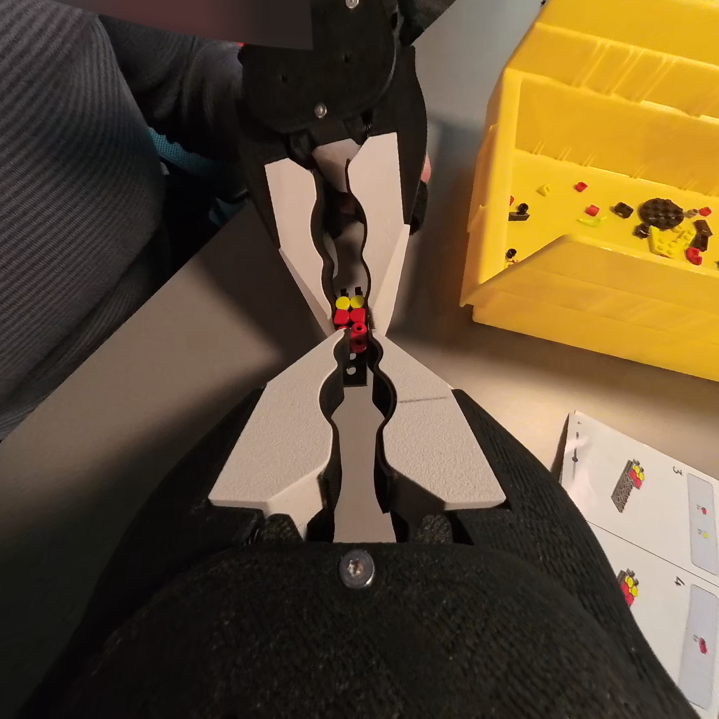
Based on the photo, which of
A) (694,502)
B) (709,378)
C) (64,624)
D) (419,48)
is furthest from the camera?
(419,48)

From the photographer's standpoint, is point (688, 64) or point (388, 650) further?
point (688, 64)

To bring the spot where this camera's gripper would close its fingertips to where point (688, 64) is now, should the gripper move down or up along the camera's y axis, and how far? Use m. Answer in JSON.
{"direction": "up", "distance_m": 0.189}

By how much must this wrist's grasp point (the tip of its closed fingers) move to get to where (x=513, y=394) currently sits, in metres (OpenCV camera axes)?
(0.106, 0.037, 0.054)

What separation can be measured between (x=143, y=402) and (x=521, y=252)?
289 mm

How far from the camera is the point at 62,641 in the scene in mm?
149

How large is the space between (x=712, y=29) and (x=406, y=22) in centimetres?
162.8

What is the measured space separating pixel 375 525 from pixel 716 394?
26.2 centimetres

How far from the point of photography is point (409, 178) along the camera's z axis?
0.14 meters

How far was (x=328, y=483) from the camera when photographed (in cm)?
7.2

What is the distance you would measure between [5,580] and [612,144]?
50.4 cm

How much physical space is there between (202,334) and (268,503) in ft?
0.56

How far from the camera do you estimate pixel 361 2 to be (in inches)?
5.02

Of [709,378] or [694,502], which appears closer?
[694,502]

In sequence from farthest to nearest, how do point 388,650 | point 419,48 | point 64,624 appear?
point 419,48, point 64,624, point 388,650

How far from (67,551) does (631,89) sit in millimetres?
472

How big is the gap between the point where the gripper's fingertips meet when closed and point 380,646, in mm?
123

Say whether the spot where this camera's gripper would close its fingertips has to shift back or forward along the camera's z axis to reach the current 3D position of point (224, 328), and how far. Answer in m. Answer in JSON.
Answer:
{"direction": "forward", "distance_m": 0.052}

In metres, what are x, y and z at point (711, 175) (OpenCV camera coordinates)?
(0.304, -0.159, 0.261)

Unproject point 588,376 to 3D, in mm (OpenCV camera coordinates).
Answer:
(163, 12, 215)

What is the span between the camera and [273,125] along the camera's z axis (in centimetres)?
14.4

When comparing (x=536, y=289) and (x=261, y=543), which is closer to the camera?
(x=261, y=543)

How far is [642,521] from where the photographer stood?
180 mm

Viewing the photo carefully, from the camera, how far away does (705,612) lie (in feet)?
0.55

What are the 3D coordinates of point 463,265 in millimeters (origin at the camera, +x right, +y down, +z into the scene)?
(81, -74, 236)

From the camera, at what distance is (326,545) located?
0.05 m

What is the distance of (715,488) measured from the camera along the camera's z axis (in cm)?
19.5
